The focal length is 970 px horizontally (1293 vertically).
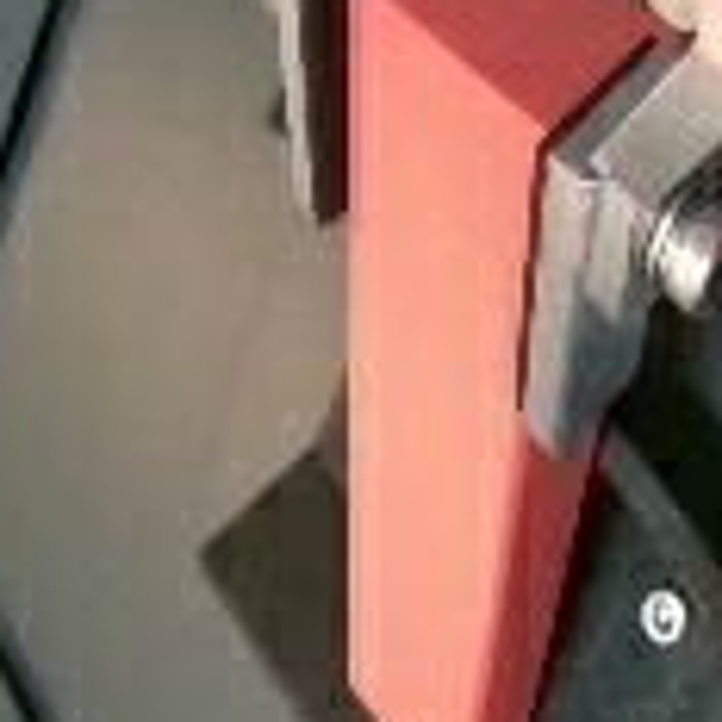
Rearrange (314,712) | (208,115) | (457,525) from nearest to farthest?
(457,525)
(314,712)
(208,115)

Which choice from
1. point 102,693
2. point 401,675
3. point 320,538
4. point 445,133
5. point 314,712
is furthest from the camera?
point 102,693

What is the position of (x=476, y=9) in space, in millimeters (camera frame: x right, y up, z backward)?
(15, 34, -129)

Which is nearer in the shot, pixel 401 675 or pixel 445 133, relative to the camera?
pixel 445 133

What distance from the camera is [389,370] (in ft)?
0.548

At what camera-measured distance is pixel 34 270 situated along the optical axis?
0.358 meters

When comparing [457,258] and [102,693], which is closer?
[457,258]

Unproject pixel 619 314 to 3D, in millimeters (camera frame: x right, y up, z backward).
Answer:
(30, 4, -111)

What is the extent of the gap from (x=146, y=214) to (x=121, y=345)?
0.035 metres

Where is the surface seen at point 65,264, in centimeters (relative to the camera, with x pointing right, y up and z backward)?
(-10.3, 2.5, -34.8)

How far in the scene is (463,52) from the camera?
4.91 inches

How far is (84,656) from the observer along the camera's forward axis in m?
0.349

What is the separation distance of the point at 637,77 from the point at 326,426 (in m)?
0.164

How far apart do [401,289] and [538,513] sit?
0.131ft

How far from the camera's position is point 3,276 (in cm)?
36.9

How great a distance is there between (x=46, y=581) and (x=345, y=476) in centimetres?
14.8

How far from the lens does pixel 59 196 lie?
0.349 metres

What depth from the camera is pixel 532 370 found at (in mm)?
134

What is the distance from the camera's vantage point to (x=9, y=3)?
33.8 centimetres

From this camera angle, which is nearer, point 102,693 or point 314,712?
point 314,712

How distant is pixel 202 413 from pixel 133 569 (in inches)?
2.10

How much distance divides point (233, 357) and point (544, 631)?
133 mm

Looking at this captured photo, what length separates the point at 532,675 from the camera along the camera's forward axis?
0.215 m
